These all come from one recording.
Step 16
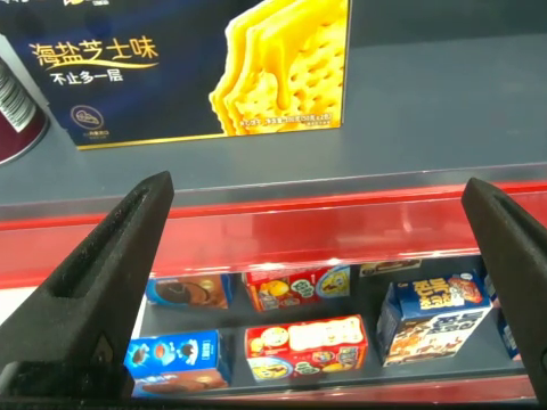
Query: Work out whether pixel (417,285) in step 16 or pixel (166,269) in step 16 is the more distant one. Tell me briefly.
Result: pixel (417,285) in step 16
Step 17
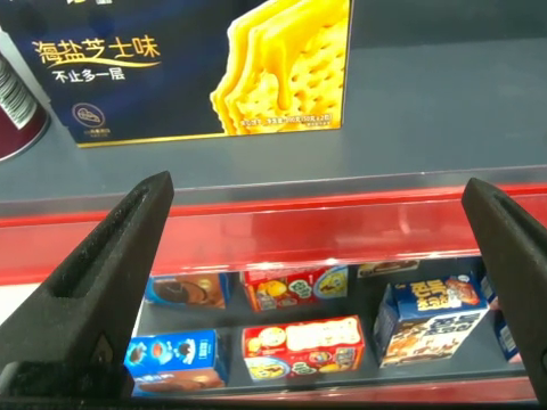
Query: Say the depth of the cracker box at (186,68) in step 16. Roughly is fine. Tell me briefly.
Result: Maybe 0.19 meters.
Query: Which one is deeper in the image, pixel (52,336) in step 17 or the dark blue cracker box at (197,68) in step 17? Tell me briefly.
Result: That would be the dark blue cracker box at (197,68) in step 17.
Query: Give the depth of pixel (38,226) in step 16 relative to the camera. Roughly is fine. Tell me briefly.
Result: It's about 0.20 meters away.
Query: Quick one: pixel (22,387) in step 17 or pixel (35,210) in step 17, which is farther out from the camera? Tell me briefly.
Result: Pixel (35,210) in step 17, by depth.
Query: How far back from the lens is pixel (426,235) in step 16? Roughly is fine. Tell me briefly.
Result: It's about 0.20 meters away.
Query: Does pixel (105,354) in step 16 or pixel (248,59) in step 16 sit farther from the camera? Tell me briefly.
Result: My answer is pixel (248,59) in step 16.
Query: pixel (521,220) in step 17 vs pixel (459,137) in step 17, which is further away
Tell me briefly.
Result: It would be pixel (459,137) in step 17.
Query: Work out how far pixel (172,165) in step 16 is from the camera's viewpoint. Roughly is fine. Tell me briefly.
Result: It's about 0.22 meters away.
